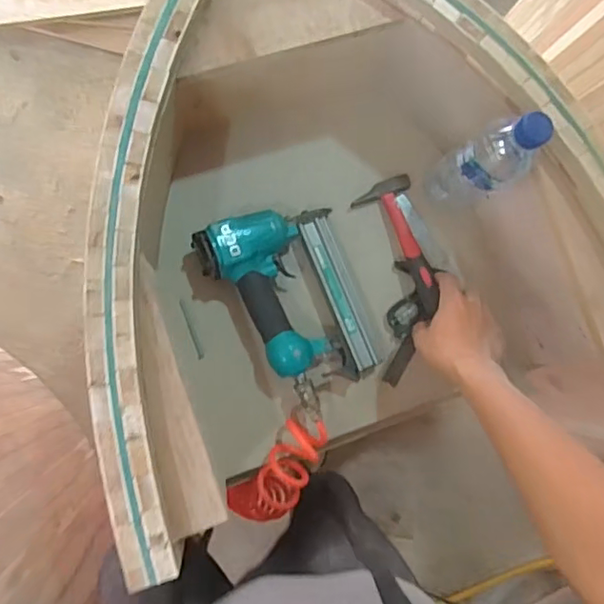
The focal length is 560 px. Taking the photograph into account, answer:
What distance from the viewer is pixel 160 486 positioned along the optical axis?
0.52 meters

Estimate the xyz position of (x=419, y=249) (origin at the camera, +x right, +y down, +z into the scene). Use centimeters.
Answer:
(15.1, -6.8, 72.5)

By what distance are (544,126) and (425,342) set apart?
0.24 meters

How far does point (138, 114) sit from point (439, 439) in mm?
1165

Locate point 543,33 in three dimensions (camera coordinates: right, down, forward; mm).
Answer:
(441, -490, 1031)

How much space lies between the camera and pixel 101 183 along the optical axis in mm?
494

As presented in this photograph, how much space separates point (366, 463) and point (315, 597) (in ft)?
3.10

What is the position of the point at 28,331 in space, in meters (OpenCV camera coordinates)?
(-0.677, 0.072, 1.386)

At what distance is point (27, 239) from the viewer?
1362 millimetres

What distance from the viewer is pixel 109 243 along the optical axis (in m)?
0.49

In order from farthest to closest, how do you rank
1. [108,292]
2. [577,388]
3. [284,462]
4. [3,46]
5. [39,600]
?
[3,46] > [577,388] > [39,600] > [284,462] > [108,292]

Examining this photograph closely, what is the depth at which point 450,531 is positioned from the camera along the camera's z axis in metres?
1.44

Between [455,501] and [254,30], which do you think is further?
[455,501]

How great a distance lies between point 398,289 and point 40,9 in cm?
118.5

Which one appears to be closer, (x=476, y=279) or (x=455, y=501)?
(x=476, y=279)

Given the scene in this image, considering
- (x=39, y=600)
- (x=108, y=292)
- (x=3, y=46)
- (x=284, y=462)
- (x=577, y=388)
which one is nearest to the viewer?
(x=108, y=292)

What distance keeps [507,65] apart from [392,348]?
0.35 meters

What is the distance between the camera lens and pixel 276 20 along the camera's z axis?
56.8 cm

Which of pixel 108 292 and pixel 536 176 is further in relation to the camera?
pixel 536 176

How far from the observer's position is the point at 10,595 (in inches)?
27.06

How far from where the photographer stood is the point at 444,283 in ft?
2.17

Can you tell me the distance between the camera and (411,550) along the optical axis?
144.4 cm

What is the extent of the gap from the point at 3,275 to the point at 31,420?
1.577 feet
